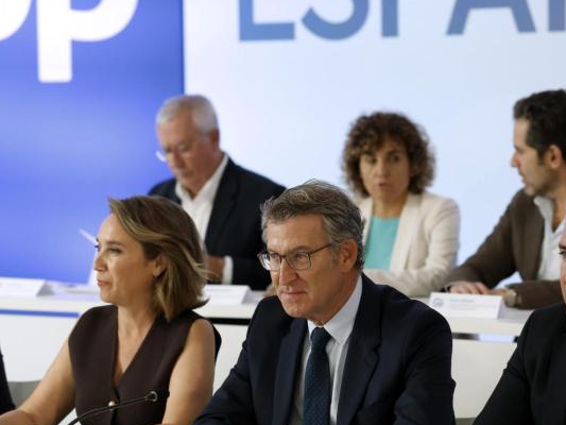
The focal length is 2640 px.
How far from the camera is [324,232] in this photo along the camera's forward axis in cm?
588

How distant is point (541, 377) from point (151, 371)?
1.46 meters

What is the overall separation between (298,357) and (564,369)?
0.87 m

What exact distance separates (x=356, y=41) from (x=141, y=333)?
733 cm

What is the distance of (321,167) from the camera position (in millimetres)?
14360

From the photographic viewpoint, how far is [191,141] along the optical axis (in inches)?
452

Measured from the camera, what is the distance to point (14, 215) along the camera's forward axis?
15.7m

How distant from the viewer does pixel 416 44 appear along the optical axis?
13.7m

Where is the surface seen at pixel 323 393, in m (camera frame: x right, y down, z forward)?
(0.09, 0.41, 5.91)

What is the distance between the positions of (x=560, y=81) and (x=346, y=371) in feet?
24.2

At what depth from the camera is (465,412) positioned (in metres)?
8.25

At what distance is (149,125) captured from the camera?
49.0ft

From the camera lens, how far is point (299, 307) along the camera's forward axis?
5879mm

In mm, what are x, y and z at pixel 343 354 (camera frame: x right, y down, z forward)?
(136, 320, 5956)

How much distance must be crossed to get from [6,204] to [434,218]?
5302 mm

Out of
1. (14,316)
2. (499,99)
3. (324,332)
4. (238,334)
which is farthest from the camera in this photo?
(499,99)

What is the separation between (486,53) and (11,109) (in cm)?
350

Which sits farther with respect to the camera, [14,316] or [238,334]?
[14,316]

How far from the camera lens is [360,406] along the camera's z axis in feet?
19.3

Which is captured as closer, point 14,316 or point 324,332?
point 324,332

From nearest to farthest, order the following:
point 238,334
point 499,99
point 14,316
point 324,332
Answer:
point 324,332
point 238,334
point 14,316
point 499,99

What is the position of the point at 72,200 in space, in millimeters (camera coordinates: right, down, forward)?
(-1223, -71, 15403)

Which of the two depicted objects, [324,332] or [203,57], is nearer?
[324,332]
